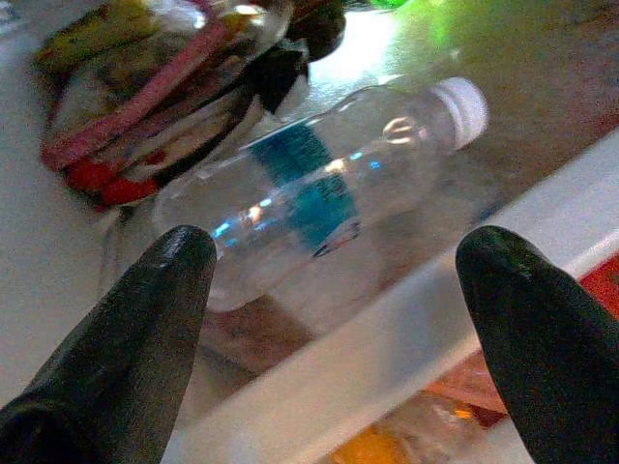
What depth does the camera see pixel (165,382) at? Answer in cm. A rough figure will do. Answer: 7 centimetres
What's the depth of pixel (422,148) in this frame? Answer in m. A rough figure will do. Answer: 0.16 metres
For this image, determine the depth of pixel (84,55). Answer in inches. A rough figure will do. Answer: 13 inches
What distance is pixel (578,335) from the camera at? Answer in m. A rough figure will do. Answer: 0.06 metres
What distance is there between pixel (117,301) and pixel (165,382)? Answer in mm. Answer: 17 millimetres
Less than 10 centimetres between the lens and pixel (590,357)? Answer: yes
